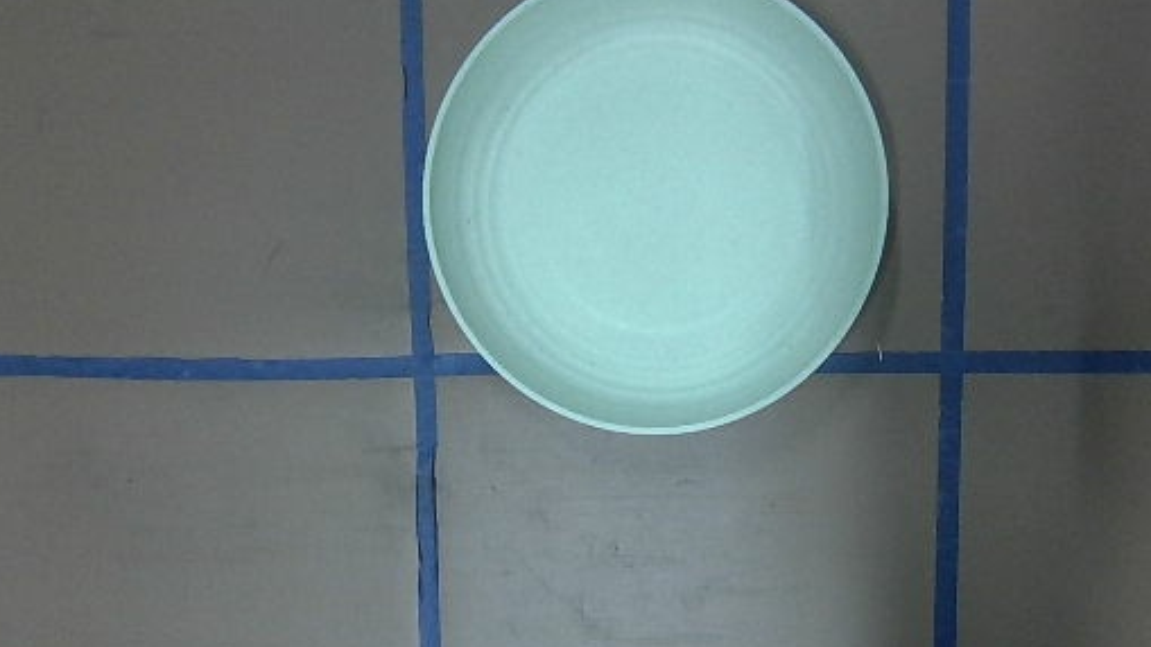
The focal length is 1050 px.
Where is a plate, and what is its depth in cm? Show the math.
Pixel: (654, 186)
Opposite edges: (423, 195), (887, 195)
Size in the image = 887 - 423 = 464 px
Actual size: about 20.0 cm
Distance from the camera = focal length * actual size / size in the image = 1050 * 20.0 / 464 = 45.3 cm
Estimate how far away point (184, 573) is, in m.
0.509
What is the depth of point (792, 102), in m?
0.457
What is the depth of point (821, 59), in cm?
43.9
